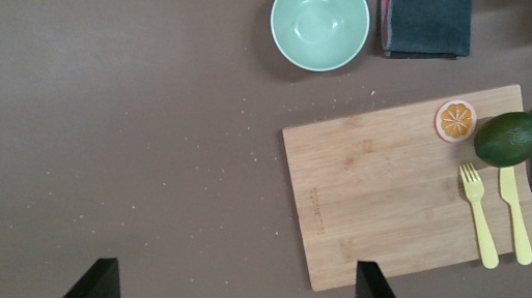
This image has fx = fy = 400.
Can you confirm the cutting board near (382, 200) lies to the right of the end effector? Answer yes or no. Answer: yes
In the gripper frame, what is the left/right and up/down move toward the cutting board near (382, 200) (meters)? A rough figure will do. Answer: You'd move 0.17 m right and 0.09 m down.
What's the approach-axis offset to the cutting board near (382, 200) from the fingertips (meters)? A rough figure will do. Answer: I'd say 0.38 m.
